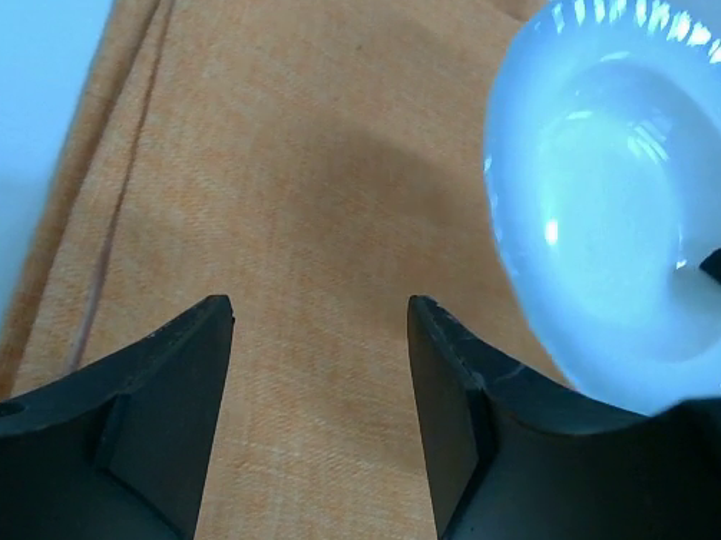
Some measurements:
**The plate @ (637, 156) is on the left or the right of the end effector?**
right

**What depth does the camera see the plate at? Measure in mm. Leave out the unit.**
265

